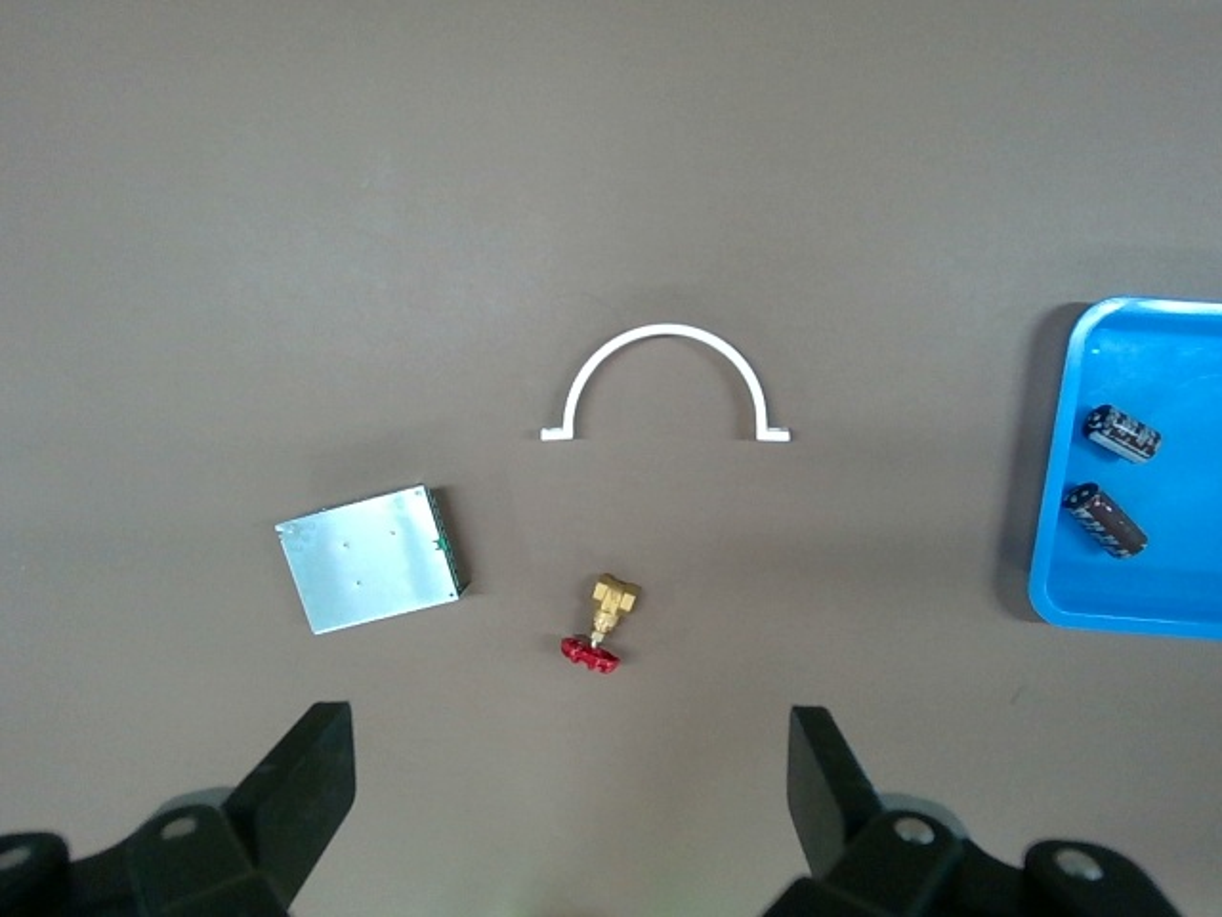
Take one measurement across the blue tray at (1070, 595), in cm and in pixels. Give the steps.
True size ≈ 26.4 cm
Opposite edges: (1124, 297), (1124, 631)
Size in pixels = 631 - 297 = 334 px
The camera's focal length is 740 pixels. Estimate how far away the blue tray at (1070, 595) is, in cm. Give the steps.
Distance from the camera = focal length · true size / size in pixels = 740 · 26.4 / 334 = 58.5 cm
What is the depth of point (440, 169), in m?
0.586
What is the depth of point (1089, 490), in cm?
58.3
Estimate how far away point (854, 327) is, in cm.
59.3
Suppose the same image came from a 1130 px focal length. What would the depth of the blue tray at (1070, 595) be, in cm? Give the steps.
Distance from the camera = focal length · true size / size in pixels = 1130 · 26.4 / 334 = 89.3 cm
